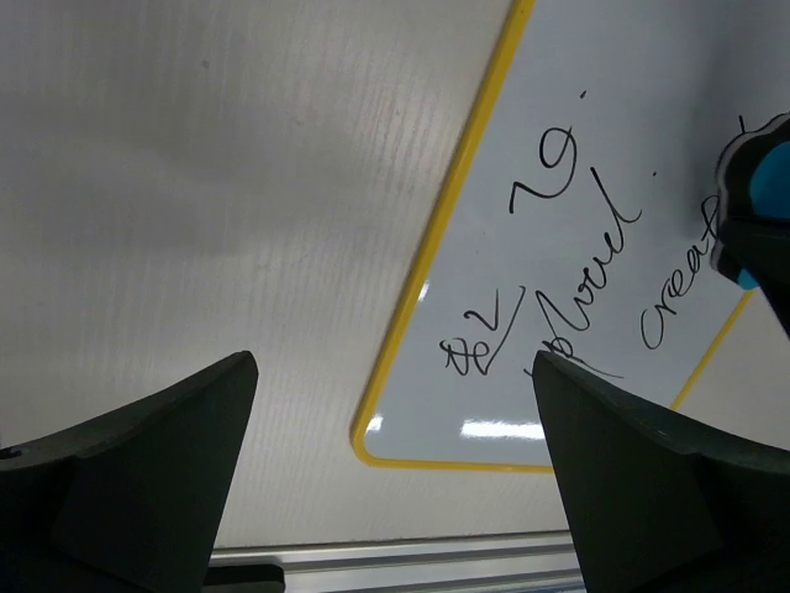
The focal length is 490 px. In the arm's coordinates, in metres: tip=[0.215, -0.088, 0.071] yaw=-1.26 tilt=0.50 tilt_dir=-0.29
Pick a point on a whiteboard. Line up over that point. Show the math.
Whiteboard: pixel (569, 240)
Going straight down, the gripper lands at: (348, 275)
Error right in the image: about 0.106 m
Error up in the image: about 0.005 m
Image right, in the arm's axes = (cos(yaw), sin(yaw)) = (cos(-1.26), sin(-1.26)) = (0.306, -0.952)
Image up, in the arm's axes = (-sin(yaw), cos(yaw)) = (0.952, 0.306)
Move = error right * image right + error up * image up = 0.106 * (0.306, -0.952) + 0.005 * (0.952, 0.306) = (0.037, -0.099) m
Goal = tip + move = (0.215, -0.088) + (0.037, -0.099) = (0.252, -0.187) m
Length of the move = sqrt(0.037^2 + (-0.099)^2) = 0.106 m
Lined up before moving (within 0.02 m)? 0.106 >= 0.02, so no
